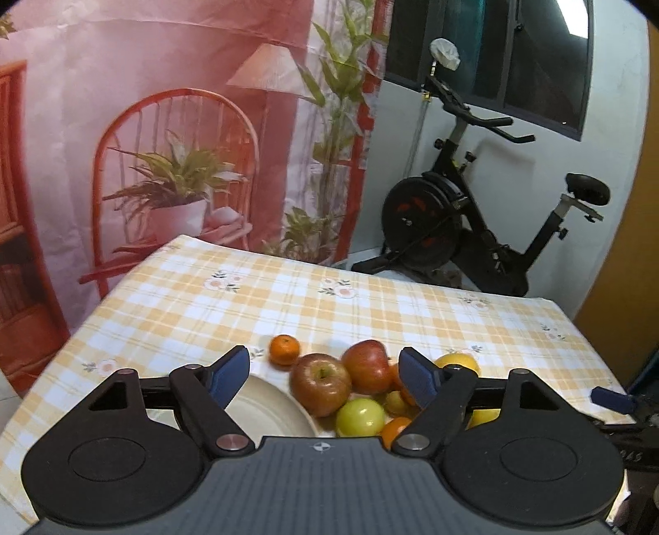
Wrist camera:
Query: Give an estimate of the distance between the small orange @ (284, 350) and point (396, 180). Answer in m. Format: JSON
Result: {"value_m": 1.535}
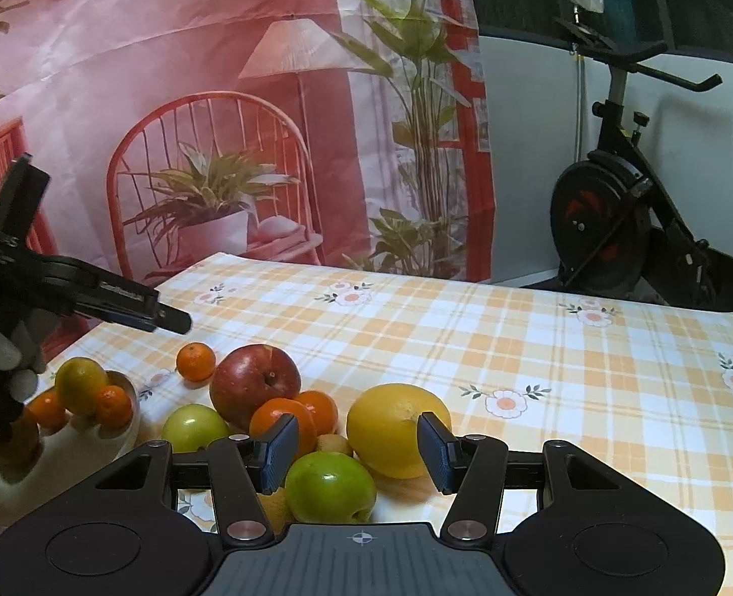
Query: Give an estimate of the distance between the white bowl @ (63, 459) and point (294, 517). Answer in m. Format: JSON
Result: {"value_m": 0.233}
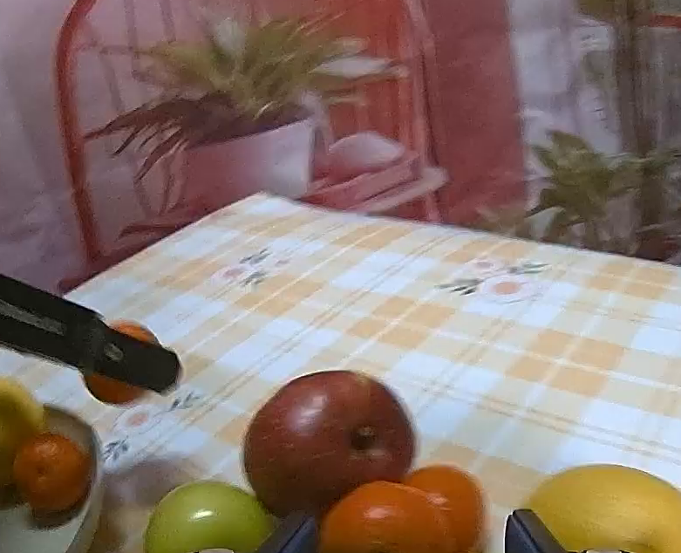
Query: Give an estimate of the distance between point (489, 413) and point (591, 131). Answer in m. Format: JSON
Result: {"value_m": 0.616}
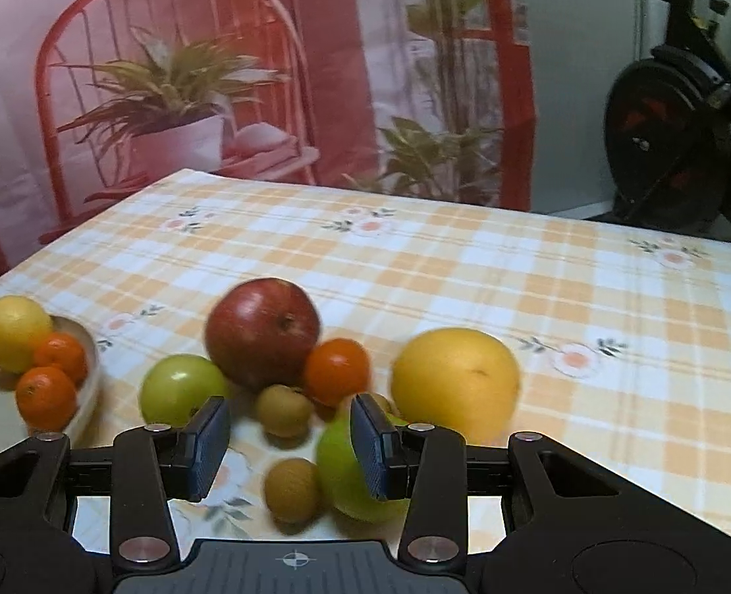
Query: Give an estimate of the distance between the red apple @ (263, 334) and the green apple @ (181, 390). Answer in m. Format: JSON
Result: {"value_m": 0.050}
